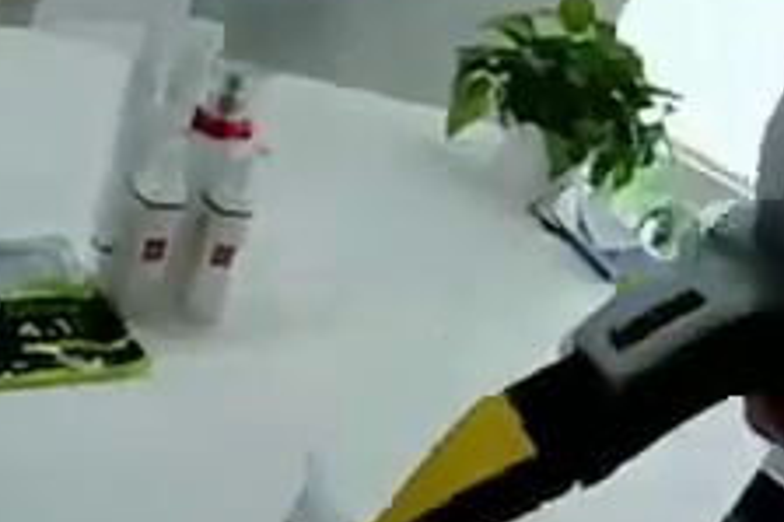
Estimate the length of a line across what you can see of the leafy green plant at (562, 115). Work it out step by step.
Actual size ≈ 37.9 cm
Edge pixels: (487, 25), (619, 184)
Size in pixels = √((619 − 487)² + (184 − 25)²) = 207 px
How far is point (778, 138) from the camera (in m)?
0.149
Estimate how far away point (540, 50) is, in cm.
114.1
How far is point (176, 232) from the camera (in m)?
0.448
